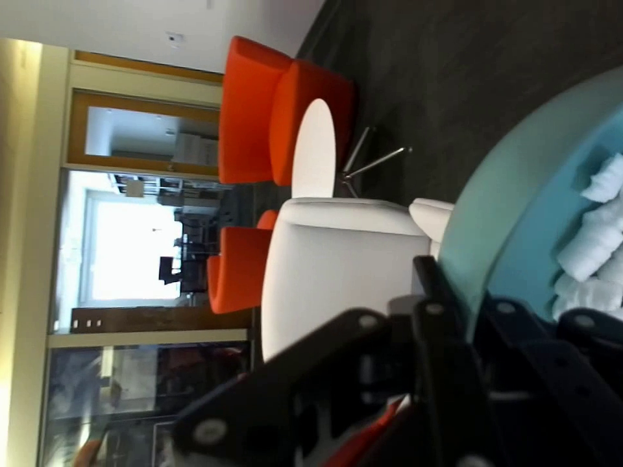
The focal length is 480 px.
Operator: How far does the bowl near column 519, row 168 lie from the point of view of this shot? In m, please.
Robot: Around 0.13 m.
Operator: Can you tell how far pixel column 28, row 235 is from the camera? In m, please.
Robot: Around 5.00 m.
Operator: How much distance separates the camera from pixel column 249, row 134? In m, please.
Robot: Around 3.17 m.
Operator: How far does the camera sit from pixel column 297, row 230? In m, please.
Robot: Around 1.03 m.
